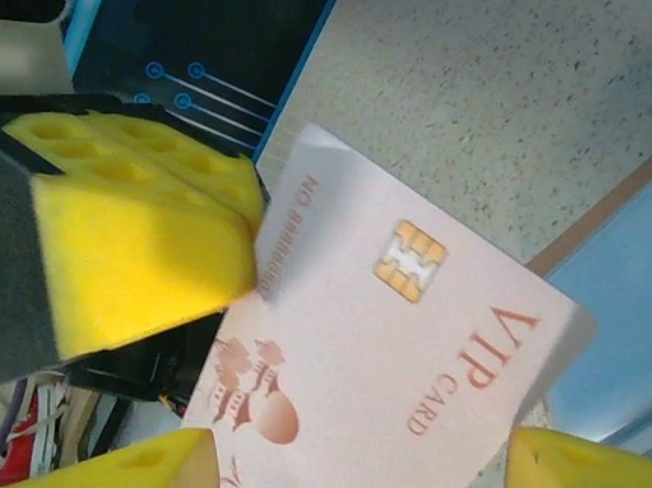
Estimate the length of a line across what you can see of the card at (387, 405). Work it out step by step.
True span ≈ 5.2 cm
Edge pixels: (239, 302), (479, 469)
Span in the image = √((479 - 239)² + (469 - 302)²) = 292 px
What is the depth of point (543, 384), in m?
0.084
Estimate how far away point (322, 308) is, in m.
0.103
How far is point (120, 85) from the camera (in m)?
0.628
